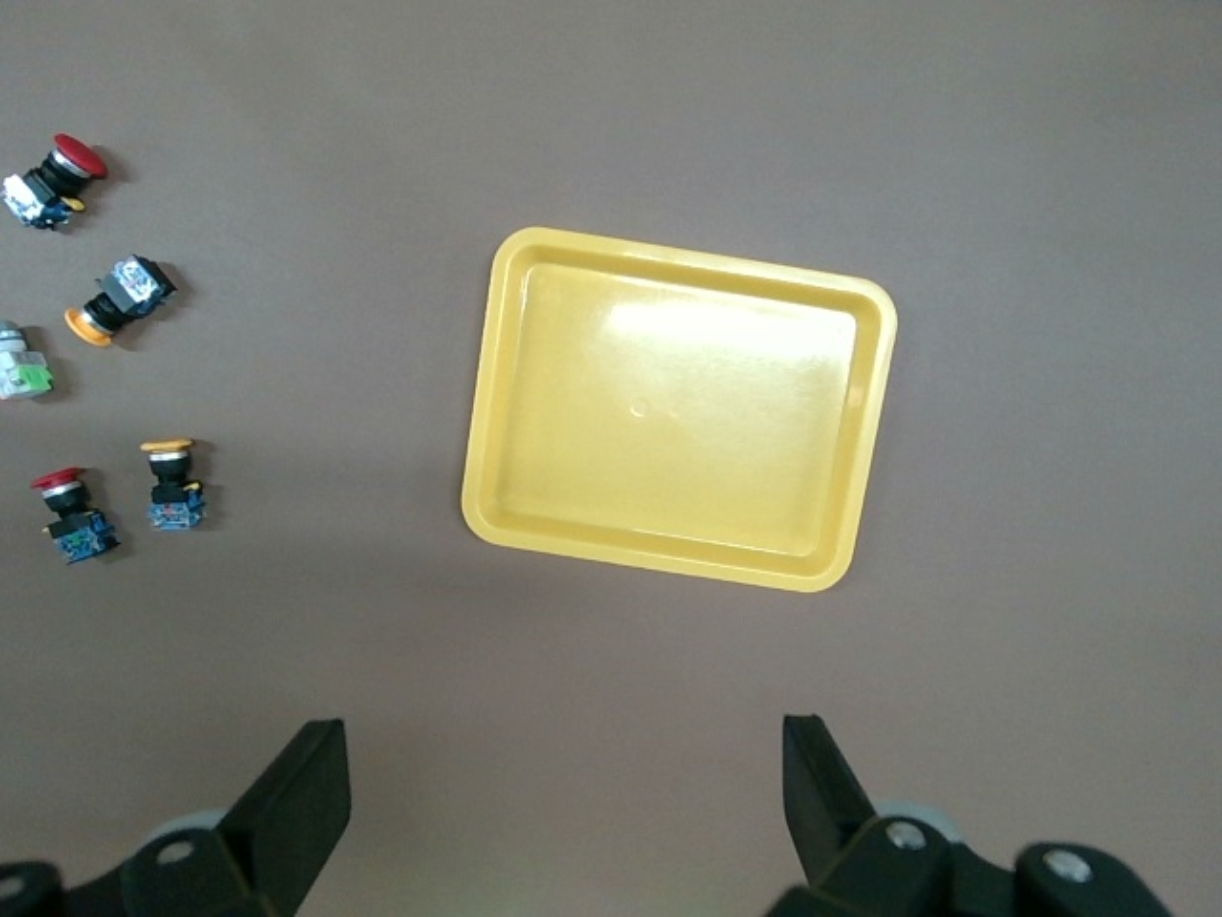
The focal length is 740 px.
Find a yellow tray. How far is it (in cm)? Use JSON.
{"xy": [680, 402], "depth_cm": 63.5}
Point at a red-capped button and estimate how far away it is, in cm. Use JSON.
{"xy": [79, 153], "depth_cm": 59.5}
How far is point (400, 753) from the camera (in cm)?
67.6
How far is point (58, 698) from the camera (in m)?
0.68
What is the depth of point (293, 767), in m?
0.13
